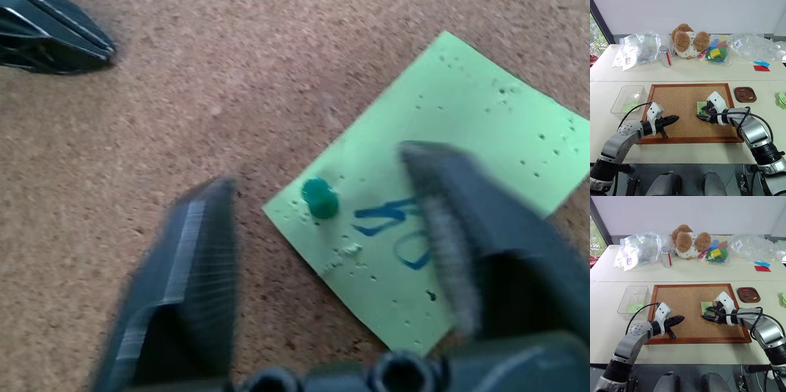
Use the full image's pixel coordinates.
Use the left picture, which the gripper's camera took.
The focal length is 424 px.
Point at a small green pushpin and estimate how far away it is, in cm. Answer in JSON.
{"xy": [319, 199], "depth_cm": 10.9}
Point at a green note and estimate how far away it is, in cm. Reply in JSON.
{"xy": [470, 137], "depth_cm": 11.7}
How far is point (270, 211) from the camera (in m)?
0.119
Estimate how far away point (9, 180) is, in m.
0.137
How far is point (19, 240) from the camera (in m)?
0.127
